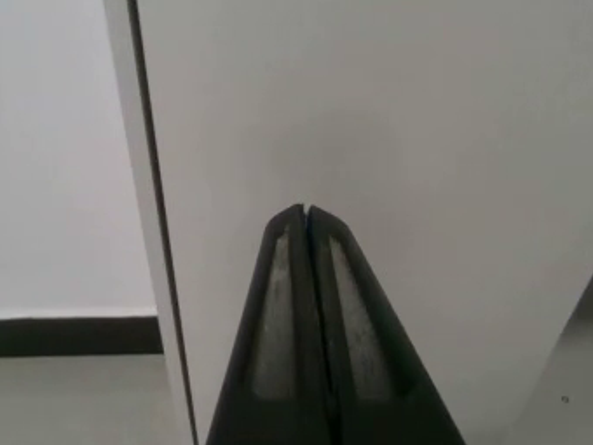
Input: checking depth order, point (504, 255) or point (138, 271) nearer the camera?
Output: Point (504, 255)
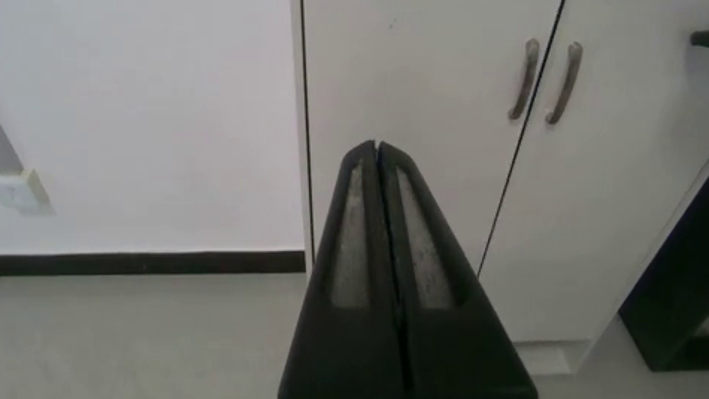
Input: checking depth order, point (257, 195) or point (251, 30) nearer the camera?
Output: Point (251, 30)
